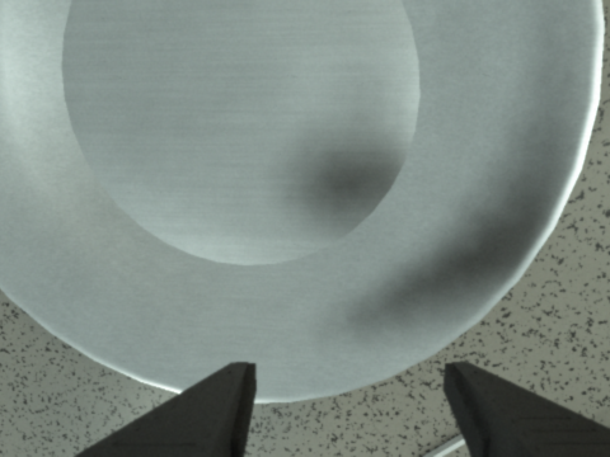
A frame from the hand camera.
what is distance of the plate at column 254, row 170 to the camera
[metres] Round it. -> Close to 0.17 m.
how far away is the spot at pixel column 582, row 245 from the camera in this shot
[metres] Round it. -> Looks like 0.16 m.
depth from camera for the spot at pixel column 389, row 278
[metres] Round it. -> Looks like 0.16 m.
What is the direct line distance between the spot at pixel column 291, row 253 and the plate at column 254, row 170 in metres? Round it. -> It's about 0.03 m.
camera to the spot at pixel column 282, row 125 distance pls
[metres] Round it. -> About 0.16 m.
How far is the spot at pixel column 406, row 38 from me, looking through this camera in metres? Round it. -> I'd say 0.15 m.
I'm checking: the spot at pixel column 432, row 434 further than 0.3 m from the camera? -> nope
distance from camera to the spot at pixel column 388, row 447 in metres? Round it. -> 0.20 m or so.
